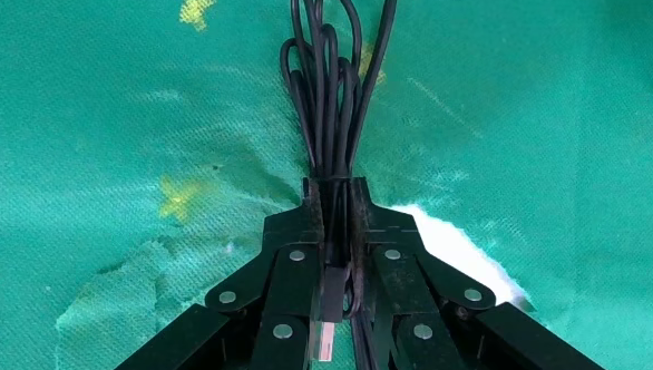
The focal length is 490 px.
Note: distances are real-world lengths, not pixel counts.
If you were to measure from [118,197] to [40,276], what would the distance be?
0.038 metres

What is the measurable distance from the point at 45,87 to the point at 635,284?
26.6cm

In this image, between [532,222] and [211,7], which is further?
[532,222]

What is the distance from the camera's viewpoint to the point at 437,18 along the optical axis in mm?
209

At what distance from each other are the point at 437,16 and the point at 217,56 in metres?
0.095

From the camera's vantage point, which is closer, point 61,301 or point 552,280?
point 61,301

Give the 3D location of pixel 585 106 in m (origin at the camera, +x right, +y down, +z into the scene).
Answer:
(0.118, -0.036, 0.227)

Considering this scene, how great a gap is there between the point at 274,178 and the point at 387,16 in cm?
7.7

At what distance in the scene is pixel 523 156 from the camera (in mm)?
218

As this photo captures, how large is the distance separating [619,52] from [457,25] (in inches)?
3.30

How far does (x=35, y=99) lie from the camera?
167 millimetres

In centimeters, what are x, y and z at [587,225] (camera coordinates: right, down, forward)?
(11.9, 1.9, 22.7)

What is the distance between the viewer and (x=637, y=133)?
23.5 cm

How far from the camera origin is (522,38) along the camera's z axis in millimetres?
219

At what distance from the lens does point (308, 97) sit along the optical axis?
0.579ft

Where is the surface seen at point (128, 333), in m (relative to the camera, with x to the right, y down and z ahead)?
(-0.072, 0.054, 0.172)

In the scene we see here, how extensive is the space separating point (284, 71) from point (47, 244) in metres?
0.106

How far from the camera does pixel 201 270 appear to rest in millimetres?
179

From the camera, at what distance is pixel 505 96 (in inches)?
8.52

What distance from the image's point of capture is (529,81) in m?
0.220

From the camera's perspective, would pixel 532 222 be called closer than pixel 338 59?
No
